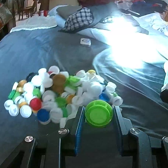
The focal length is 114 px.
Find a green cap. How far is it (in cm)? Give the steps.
Pixel: (99, 115)
Endpoints: (98, 99), (98, 127)
Size in pixels = 127 - 99 = 28 px
Real size ≈ 2.8 cm
Distance = focal length · real size / size in pixels = 114 · 2.8 / 28 = 11.4 cm
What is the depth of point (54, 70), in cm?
36.1
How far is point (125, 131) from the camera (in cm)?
7.8
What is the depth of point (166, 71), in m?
0.36
